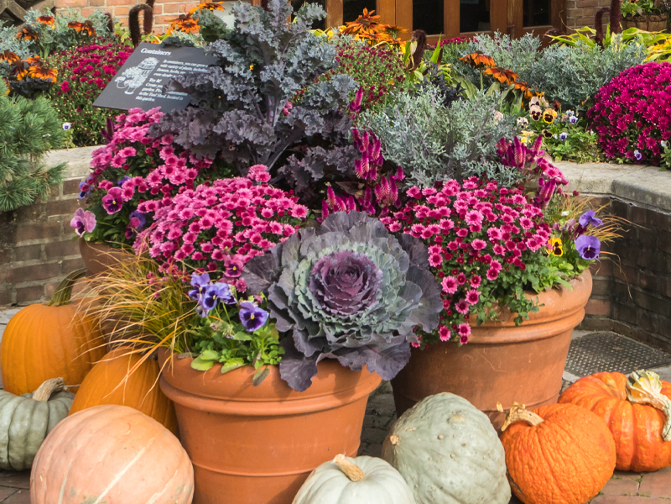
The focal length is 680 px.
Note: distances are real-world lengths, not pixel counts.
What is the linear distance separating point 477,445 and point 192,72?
2.04 m

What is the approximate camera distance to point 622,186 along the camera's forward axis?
11.8ft

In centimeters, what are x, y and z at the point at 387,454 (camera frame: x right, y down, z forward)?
(17, 66, 222)

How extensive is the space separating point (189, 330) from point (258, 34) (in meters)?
1.21

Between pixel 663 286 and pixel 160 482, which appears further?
pixel 663 286

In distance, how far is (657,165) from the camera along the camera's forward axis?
396cm

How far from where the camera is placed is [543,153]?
2.99 m

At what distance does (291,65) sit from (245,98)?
24cm

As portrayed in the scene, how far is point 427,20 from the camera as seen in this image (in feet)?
27.1

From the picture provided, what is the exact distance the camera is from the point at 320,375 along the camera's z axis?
2.04 meters

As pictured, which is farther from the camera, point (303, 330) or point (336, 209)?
point (336, 209)

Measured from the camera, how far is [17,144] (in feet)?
12.1

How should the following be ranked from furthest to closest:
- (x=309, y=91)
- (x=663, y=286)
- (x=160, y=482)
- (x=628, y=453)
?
(x=663, y=286) > (x=309, y=91) > (x=628, y=453) > (x=160, y=482)

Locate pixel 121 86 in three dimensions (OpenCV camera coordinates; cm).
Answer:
(-103, -79, 328)

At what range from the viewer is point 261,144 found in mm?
2732

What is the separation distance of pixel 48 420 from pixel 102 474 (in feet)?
2.15

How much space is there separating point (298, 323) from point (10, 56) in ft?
14.0

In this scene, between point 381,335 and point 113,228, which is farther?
point 113,228

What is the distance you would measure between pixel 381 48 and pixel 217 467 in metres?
3.86

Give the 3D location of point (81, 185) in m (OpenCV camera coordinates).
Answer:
(-1.13, -0.30, 3.05)

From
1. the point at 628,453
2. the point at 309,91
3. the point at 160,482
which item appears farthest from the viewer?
the point at 309,91

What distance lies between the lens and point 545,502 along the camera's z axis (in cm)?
230

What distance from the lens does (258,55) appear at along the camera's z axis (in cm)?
274
